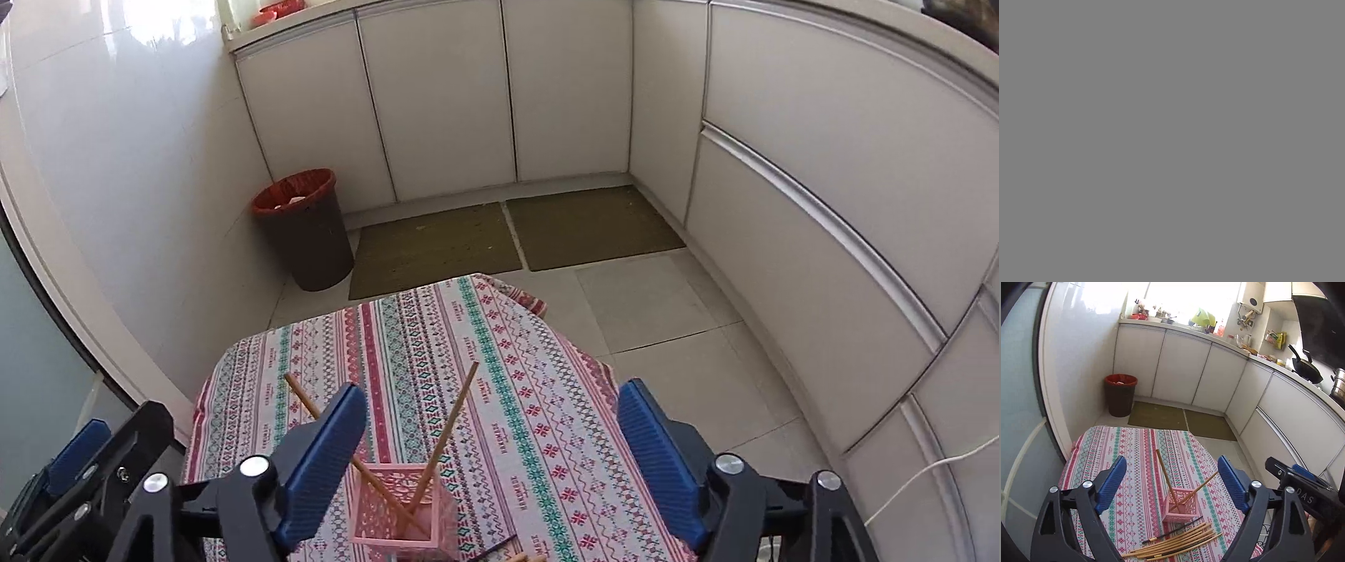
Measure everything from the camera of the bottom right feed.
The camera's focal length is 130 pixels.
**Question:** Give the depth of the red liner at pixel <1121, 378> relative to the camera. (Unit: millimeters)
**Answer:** Somewhere near 1048 mm.

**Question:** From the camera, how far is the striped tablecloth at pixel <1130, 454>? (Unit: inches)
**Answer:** The striped tablecloth at pixel <1130, 454> sits about 18.7 in away.

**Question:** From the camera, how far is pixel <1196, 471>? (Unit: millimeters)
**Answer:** Roughly 492 mm from the viewpoint.

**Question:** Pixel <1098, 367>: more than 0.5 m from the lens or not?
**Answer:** Yep.

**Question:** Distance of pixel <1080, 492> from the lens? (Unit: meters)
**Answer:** Depth: 0.061 m.

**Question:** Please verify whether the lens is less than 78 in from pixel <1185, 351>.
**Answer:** Yep.

